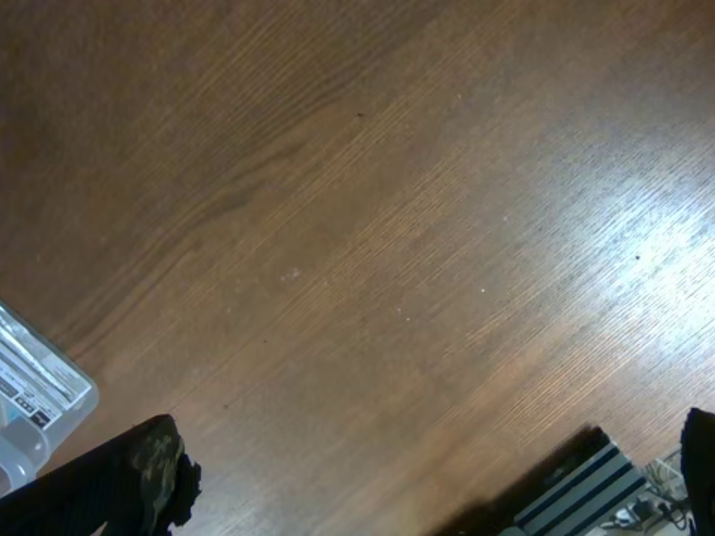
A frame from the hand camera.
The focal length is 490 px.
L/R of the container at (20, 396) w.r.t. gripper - left
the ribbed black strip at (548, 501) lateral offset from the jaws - right: 10.9 centimetres
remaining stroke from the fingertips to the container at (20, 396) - 15.7 centimetres
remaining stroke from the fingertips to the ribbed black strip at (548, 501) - 20.8 centimetres
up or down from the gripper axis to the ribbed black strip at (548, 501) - down
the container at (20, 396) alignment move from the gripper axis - left: 23.9 centimetres, down: 12.1 centimetres
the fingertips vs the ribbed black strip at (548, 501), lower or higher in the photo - higher
